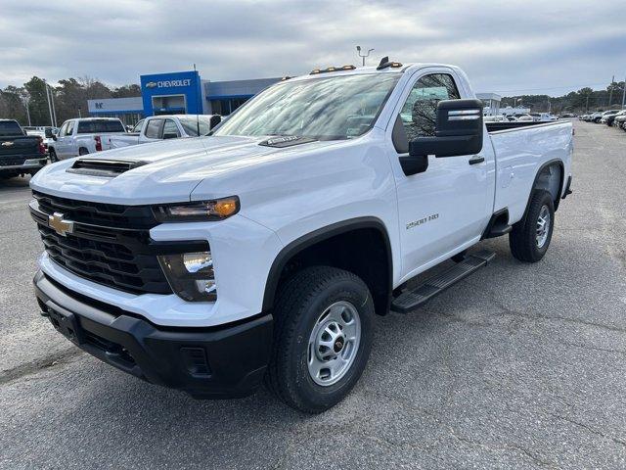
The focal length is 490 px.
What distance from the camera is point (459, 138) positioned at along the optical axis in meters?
2.85

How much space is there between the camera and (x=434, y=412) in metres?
2.92

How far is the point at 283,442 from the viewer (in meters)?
2.71

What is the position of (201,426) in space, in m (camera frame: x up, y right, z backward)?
(-1.13, -0.66, -2.88)

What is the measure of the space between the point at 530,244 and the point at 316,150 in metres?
3.65

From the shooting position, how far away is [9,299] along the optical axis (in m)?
4.89

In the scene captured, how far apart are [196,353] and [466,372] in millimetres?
1972

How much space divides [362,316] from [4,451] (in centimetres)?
216

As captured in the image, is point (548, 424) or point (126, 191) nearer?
point (126, 191)

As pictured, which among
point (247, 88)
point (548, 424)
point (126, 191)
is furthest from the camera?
point (247, 88)

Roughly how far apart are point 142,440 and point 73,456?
1.16ft

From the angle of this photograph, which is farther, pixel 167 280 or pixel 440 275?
pixel 440 275

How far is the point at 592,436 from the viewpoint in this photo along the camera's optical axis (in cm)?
267

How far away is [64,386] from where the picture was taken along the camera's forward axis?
3.34 meters

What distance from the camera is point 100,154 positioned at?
314 centimetres

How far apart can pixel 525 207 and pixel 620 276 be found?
1.24m

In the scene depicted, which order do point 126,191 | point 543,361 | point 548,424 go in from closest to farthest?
point 126,191 → point 548,424 → point 543,361

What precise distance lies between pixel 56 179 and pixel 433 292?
264cm

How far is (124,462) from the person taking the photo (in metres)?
2.59

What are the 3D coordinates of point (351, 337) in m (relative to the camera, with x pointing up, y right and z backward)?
(-0.64, 0.24, -3.05)

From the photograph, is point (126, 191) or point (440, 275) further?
point (440, 275)

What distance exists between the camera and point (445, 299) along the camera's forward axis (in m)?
4.71

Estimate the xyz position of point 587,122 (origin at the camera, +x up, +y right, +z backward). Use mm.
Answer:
(17360, 42529, -75750)
